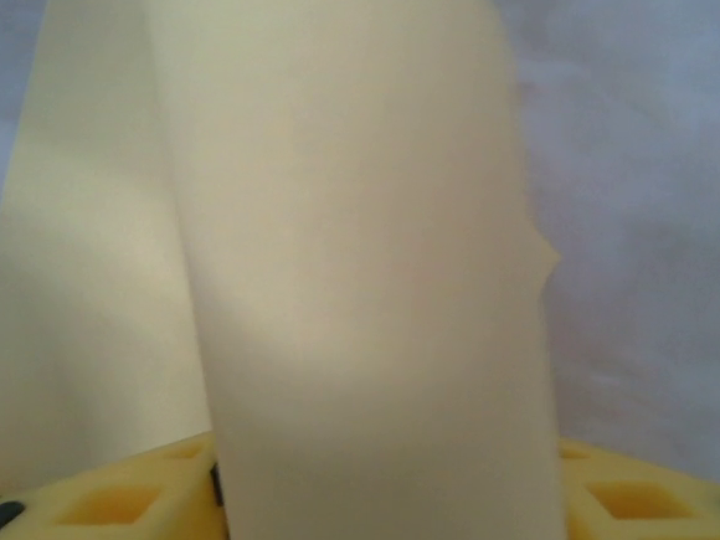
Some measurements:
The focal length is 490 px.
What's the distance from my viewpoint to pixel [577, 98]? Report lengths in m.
0.090 m
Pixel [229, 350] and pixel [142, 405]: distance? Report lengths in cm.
7.2 cm
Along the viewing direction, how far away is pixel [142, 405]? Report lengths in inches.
4.6 in
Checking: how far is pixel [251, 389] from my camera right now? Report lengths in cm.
6.1 cm
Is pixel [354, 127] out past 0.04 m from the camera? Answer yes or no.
yes
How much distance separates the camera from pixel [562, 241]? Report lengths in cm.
9.1 cm
